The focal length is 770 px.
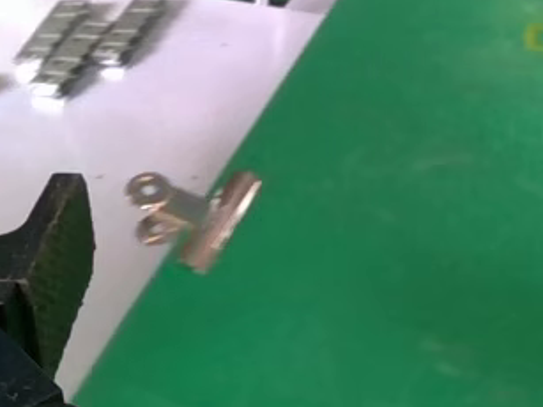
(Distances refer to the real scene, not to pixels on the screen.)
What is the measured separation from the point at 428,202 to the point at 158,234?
16.1 centimetres

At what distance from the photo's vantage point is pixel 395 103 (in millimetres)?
502

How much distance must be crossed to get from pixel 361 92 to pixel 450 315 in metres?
0.18

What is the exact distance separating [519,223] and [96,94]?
15.27 inches

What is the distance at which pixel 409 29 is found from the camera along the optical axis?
555mm

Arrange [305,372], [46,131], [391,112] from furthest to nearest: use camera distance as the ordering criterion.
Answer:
[46,131]
[391,112]
[305,372]

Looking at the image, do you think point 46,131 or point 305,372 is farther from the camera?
point 46,131

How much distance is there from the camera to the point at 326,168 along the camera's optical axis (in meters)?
0.47

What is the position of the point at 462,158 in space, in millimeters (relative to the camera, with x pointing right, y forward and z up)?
(116, 467, 28)

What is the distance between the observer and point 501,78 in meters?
0.51

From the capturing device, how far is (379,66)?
528 mm

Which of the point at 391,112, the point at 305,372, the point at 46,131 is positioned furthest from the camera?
the point at 46,131

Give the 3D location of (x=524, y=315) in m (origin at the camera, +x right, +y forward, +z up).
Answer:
(0.128, 0.392, -0.056)

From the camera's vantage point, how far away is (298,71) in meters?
0.53

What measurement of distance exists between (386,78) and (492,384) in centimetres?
22.8

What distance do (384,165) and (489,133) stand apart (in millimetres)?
72

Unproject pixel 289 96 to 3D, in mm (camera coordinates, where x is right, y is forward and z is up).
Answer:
(12, 512, 72)

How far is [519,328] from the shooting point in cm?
38.9

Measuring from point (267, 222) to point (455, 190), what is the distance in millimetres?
111

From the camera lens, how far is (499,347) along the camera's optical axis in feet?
1.25

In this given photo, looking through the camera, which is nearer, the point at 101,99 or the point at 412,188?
the point at 412,188

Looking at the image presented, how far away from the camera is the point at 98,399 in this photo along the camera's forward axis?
37.8cm
